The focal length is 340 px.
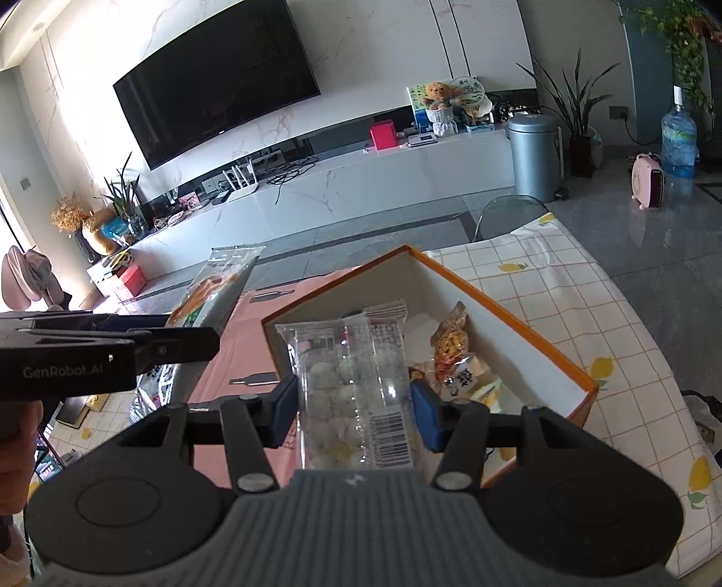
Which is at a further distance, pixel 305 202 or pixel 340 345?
pixel 305 202

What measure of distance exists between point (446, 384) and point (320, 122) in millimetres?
1709

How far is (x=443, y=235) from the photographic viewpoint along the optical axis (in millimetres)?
1378

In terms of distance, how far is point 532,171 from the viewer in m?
1.299

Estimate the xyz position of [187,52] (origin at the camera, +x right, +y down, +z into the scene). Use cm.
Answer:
(-90.5, -135.4, 126.0)

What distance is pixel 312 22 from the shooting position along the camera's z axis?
1256 millimetres

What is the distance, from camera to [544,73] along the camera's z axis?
1.297 meters

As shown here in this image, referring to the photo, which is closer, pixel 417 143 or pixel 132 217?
pixel 417 143

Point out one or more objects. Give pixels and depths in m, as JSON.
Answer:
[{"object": "orange box", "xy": [515, 324], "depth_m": 0.275}, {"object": "lemon-print checked cloth", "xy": [587, 289], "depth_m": 0.406}]

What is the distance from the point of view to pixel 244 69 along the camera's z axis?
135.6 centimetres

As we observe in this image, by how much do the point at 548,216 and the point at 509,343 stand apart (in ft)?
1.469

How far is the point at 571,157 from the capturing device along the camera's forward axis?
1.415m

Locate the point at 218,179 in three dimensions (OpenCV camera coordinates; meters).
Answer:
(-0.854, -0.775, 1.867)

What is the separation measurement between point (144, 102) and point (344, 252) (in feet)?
5.018

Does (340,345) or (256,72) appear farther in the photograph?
(256,72)

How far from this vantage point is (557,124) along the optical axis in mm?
1158

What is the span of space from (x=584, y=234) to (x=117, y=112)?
2.671 meters

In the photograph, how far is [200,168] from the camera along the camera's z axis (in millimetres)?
1833
